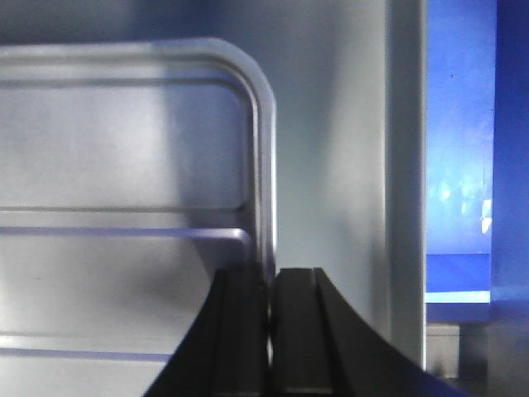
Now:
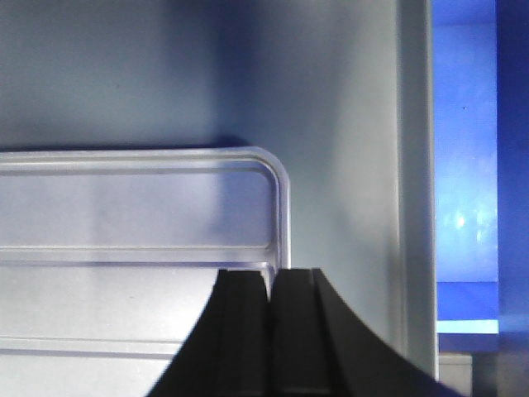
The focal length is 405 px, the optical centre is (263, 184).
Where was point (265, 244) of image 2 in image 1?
[238, 203]
